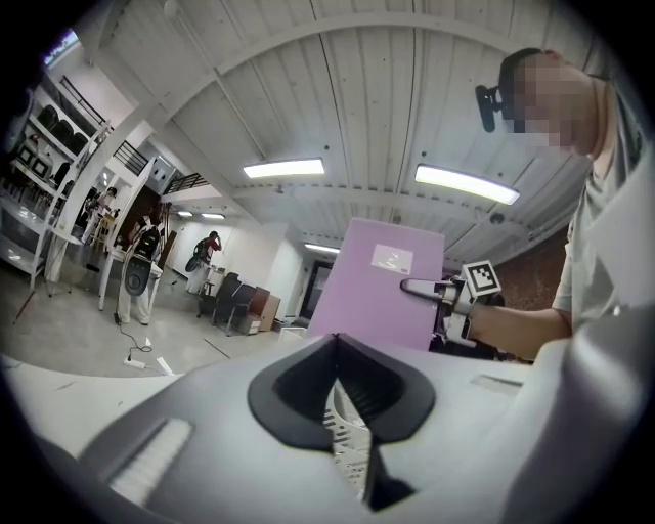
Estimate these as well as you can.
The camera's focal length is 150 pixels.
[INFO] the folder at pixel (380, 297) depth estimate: 0.30 metres.
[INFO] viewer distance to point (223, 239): 4.17 metres.
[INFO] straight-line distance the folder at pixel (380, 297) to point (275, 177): 2.89 metres.
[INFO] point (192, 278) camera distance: 3.01 metres.
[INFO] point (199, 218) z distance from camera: 4.74 metres.
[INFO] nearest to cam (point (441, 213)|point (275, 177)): Point (441, 213).
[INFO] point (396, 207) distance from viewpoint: 2.13 metres.
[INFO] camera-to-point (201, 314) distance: 2.60 metres.
